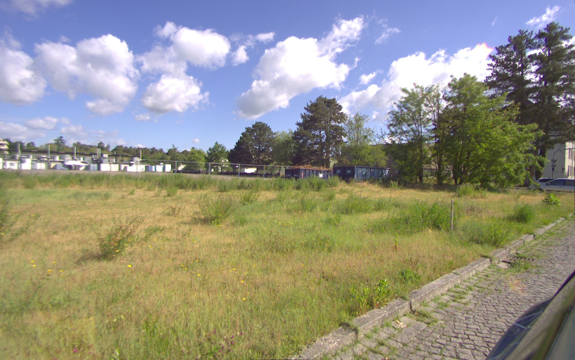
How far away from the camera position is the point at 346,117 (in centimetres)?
7475

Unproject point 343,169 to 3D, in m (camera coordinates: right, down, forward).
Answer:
(5.58, -0.61, 27.62)

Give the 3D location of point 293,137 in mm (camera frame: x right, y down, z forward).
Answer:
(2370, -8816, 70533)

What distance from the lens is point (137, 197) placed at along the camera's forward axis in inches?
518

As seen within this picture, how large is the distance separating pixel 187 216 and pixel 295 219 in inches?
115

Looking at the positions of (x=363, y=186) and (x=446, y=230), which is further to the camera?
(x=363, y=186)

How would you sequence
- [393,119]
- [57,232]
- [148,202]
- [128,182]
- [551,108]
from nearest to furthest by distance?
1. [57,232]
2. [148,202]
3. [128,182]
4. [393,119]
5. [551,108]

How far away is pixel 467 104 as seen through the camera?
90.4 feet

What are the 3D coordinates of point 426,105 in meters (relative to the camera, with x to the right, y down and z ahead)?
(14.55, -6.95, 30.18)

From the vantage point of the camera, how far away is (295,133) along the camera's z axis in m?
65.7

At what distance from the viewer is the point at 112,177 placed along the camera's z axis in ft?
70.9

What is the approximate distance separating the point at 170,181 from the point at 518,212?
54.3 feet

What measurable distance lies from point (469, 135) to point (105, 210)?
93.1ft

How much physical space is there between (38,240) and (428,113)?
29.4 meters

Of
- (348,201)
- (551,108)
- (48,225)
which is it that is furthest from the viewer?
(551,108)

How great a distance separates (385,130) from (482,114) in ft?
27.0

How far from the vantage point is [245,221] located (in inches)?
311

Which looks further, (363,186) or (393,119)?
(393,119)

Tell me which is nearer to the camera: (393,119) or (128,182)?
(128,182)

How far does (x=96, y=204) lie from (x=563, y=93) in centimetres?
4610

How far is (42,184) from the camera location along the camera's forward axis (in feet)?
62.5

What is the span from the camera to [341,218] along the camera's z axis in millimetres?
8592

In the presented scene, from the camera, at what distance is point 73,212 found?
359 inches
